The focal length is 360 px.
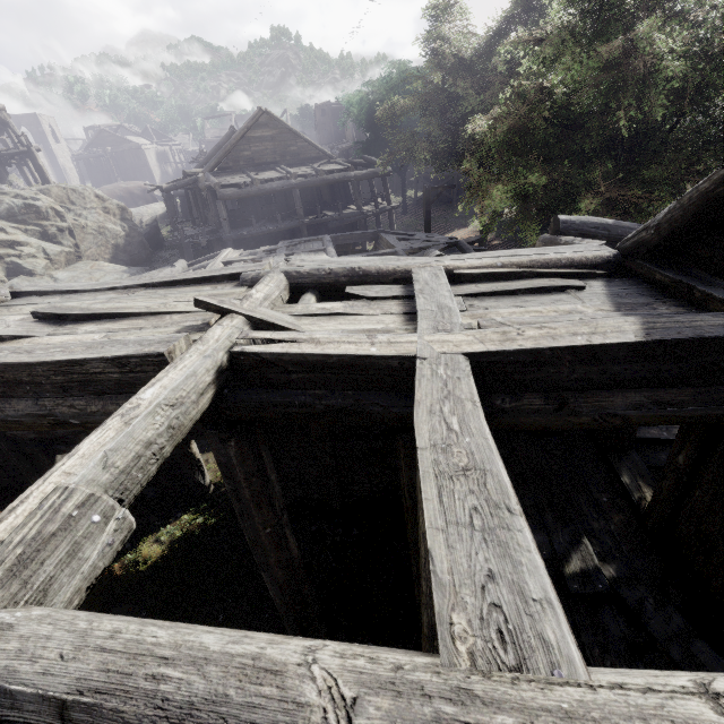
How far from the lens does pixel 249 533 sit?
13.9 ft

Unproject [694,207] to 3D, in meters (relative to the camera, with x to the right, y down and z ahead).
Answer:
(2.89, -1.35, 3.15)

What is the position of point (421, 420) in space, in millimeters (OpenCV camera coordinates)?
(328, 322, 2002)

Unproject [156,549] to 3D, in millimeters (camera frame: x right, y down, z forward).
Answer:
(-4159, 3792, 7332)

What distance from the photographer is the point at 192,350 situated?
3.01 m

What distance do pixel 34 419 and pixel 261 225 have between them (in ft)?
69.0

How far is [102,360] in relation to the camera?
10.5 ft

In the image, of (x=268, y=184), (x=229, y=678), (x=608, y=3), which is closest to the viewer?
(x=229, y=678)

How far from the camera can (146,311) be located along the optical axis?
171 inches

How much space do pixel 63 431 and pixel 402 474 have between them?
7.94 m

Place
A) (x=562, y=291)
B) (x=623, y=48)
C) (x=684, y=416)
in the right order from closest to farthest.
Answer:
(x=684, y=416) < (x=562, y=291) < (x=623, y=48)

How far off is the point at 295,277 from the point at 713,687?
477 centimetres

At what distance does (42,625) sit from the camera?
4.07 feet

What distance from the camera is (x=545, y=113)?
973 cm

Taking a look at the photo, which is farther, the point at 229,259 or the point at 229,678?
the point at 229,259

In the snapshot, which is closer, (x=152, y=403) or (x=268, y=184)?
(x=152, y=403)

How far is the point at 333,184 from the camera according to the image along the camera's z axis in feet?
82.8

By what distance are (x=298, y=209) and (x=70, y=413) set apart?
21343 millimetres

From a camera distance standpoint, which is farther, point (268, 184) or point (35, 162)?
point (35, 162)

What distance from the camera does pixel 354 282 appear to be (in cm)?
477

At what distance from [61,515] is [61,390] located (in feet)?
7.71

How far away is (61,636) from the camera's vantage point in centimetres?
119

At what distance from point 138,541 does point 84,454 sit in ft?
23.6
